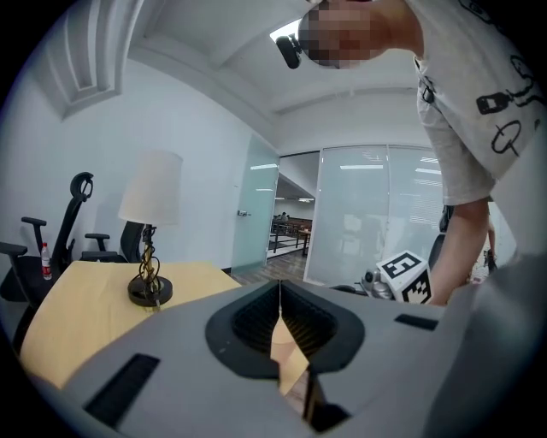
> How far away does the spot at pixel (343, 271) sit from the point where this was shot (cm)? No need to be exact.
173 centimetres
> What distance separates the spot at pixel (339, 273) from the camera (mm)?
1758 millimetres
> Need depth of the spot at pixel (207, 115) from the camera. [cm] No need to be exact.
128 centimetres
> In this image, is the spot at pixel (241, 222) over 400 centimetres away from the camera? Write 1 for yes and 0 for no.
0
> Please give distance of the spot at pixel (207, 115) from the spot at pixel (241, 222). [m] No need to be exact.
1.59 metres
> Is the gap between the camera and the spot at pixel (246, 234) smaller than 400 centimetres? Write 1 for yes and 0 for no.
1
